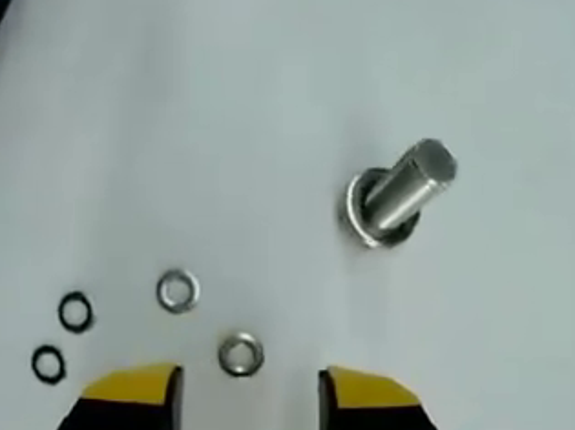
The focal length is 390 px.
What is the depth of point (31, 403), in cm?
14.4
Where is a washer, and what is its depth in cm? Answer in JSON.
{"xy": [177, 290], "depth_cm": 16.4}
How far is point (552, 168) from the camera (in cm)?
19.1
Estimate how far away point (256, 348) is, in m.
0.156
